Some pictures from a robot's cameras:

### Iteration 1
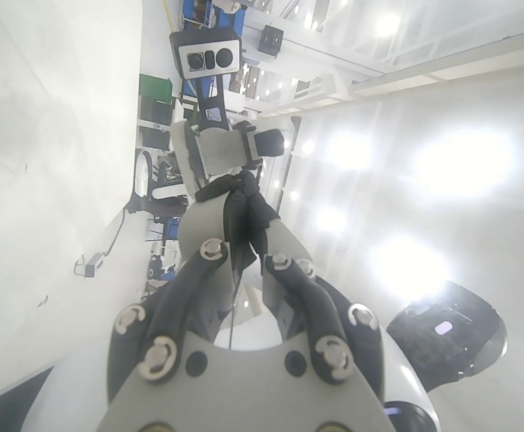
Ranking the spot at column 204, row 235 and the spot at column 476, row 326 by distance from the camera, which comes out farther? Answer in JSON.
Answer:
{"estimate": "spot at column 476, row 326"}
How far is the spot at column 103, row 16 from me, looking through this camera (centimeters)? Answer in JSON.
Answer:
{"estimate_cm": 38.3}
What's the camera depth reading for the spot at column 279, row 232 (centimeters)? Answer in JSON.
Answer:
{"estimate_cm": 11.1}

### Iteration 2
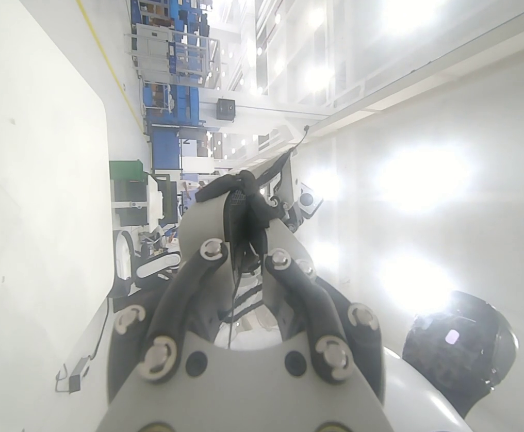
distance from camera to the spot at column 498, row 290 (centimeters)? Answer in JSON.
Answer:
{"estimate_cm": 226.8}
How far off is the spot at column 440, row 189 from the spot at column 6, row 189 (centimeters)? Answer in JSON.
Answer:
{"estimate_cm": 320.6}
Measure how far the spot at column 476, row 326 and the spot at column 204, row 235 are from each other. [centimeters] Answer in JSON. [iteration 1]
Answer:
{"estimate_cm": 66.6}
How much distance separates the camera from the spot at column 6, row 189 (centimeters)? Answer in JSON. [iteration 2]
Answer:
{"estimate_cm": 27.1}
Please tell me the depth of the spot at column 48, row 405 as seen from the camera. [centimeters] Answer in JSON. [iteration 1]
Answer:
{"estimate_cm": 30.7}
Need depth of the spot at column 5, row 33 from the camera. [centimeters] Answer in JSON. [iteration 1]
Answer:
{"estimate_cm": 20.5}
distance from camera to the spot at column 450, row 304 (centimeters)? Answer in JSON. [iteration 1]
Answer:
{"estimate_cm": 56.0}
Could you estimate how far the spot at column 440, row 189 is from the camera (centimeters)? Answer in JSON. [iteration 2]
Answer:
{"estimate_cm": 255.6}
